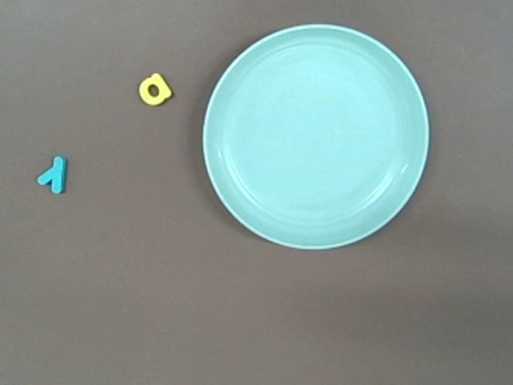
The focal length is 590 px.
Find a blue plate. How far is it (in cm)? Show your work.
Pixel: (318, 115)
Edges: (203, 136), (428, 136)
Apparent size = 428 − 203 = 225 px
Real size ≈ 19.8 cm
Distance = focal length × real size ÷ apparent size = 590 × 19.8 ÷ 225 = 51.9 cm
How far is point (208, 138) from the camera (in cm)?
52.6
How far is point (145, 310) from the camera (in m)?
0.582
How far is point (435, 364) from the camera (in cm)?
58.8
